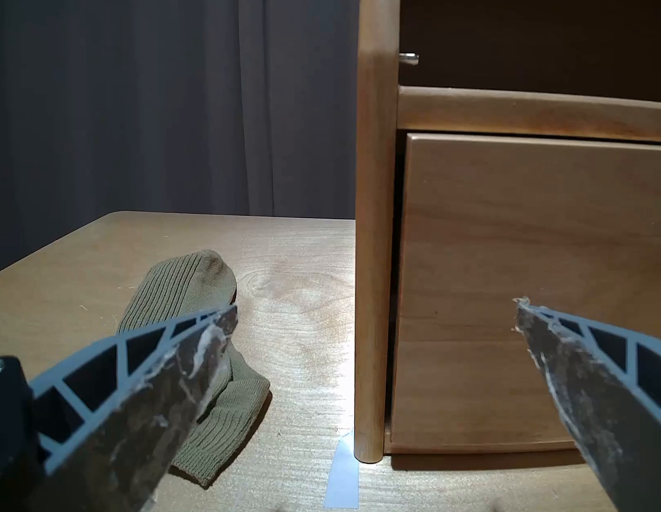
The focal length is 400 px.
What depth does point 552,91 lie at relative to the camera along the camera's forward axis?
424 millimetres

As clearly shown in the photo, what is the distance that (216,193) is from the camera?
1.077 metres

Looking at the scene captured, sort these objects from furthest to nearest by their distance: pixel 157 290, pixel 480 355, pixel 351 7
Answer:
pixel 351 7
pixel 157 290
pixel 480 355

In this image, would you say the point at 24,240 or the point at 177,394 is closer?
the point at 177,394

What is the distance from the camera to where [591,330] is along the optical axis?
79 mm

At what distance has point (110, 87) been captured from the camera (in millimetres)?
987

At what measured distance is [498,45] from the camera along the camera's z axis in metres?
0.412

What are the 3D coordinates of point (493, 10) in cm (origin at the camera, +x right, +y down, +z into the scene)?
(18.3, -28.0, 39.4)

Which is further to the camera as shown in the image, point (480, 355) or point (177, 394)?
point (480, 355)

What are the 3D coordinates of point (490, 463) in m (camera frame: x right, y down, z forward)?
(0.074, 0.101, 0.182)

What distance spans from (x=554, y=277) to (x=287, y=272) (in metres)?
0.265

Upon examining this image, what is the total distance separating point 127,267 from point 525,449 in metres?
0.361

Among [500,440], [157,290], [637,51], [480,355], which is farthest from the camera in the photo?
[637,51]

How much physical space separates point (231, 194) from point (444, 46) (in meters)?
0.771

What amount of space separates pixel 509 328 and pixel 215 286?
0.253 metres

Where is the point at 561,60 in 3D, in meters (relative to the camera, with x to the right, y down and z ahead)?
(0.274, -0.232, 0.409)

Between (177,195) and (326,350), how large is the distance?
942mm

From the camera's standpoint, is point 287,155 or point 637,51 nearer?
point 637,51

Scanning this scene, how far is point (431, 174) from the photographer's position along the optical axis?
128 mm

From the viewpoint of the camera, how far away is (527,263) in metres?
0.136

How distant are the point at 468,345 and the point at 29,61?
1323 millimetres

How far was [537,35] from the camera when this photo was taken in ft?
1.313

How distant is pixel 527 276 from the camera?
13.8 cm
